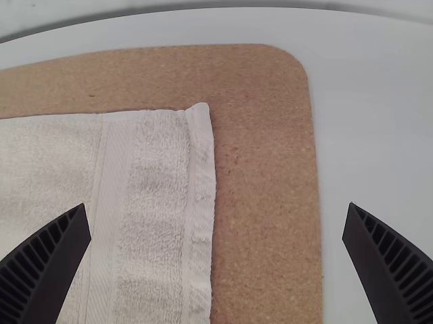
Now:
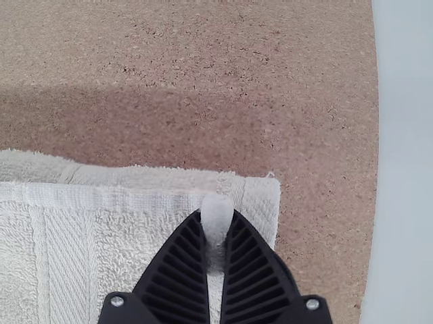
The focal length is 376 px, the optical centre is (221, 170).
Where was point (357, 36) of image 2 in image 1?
[299, 136]
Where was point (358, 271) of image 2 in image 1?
[313, 310]
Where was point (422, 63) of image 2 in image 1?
[358, 142]
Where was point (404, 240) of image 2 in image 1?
[352, 284]
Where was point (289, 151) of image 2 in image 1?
[250, 233]
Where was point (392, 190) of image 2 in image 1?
[336, 249]
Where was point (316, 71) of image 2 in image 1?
[267, 172]
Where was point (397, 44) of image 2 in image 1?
[335, 134]
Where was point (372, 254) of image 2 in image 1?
[324, 297]
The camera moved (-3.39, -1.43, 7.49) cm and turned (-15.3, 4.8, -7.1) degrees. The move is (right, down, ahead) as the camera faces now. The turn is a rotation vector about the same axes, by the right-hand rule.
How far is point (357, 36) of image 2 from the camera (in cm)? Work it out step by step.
Match in image 1: (299, 136)
Lens distortion: too large to triangulate
Depth ≈ 18.3 cm
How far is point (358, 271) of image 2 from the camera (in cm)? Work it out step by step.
Match in image 1: (313, 310)
Lens distortion: too large to triangulate
Depth ≈ 16.4 cm
